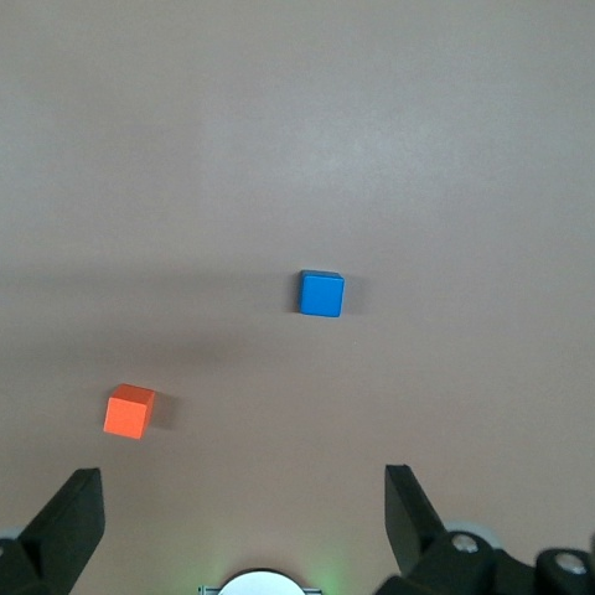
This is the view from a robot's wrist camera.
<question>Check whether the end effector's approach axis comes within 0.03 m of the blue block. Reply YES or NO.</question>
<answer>NO</answer>
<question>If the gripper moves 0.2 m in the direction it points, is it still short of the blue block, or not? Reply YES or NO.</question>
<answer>YES</answer>
